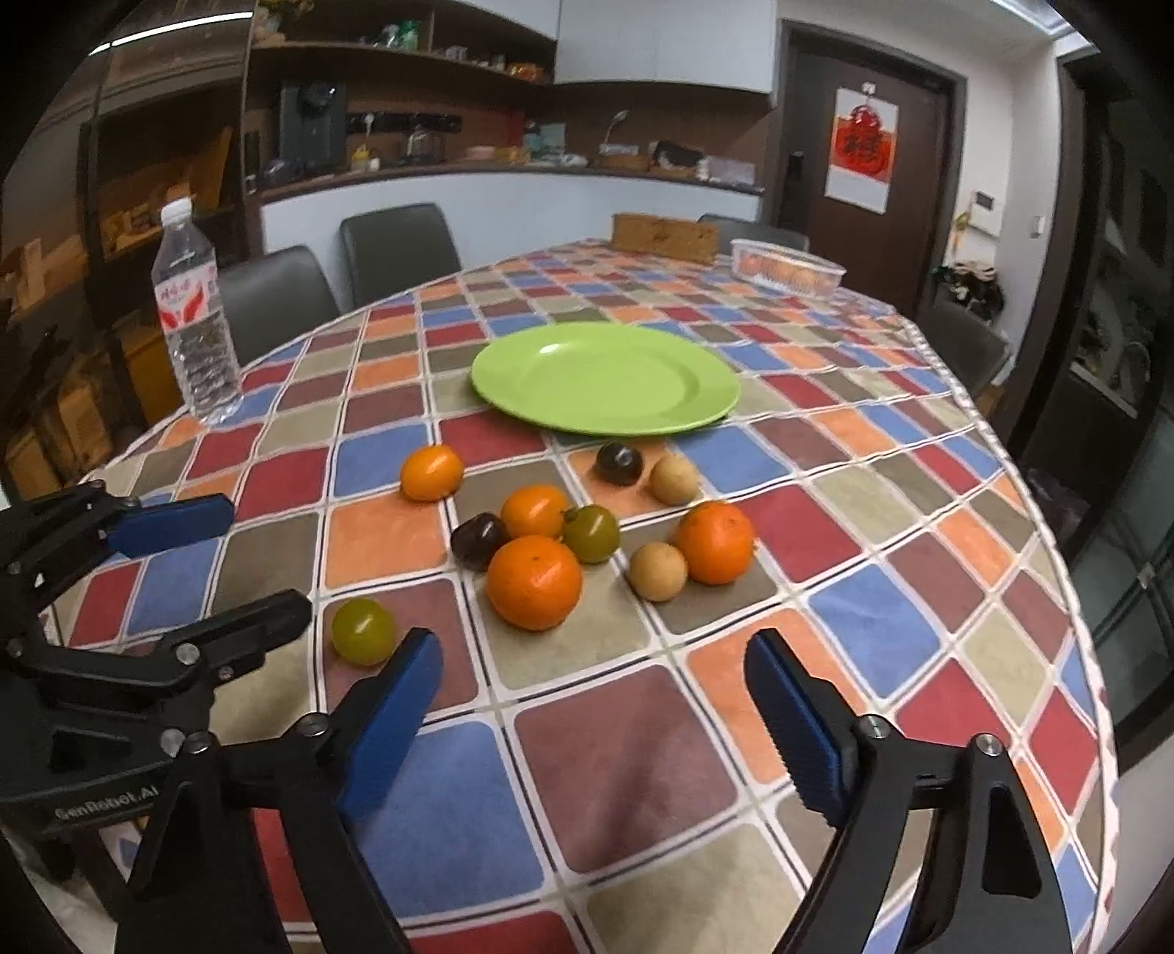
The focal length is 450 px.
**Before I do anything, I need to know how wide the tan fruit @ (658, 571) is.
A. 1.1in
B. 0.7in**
A.

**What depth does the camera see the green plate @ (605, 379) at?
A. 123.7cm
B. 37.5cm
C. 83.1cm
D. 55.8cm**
B.

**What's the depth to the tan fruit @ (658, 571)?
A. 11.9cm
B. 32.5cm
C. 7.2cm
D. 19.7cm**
D.

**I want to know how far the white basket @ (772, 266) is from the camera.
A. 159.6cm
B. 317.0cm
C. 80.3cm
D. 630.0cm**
C.

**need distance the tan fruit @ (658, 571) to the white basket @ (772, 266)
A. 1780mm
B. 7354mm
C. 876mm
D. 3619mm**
C.

